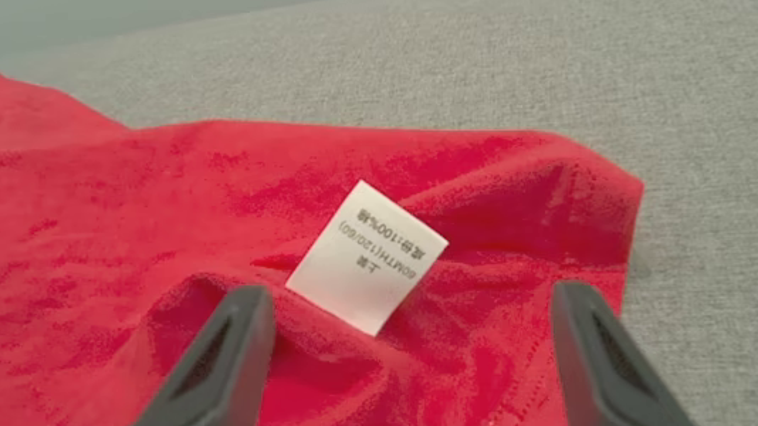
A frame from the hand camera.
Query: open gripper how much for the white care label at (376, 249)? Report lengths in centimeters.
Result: 2.5
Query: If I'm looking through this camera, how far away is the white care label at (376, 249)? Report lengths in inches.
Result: 6.5
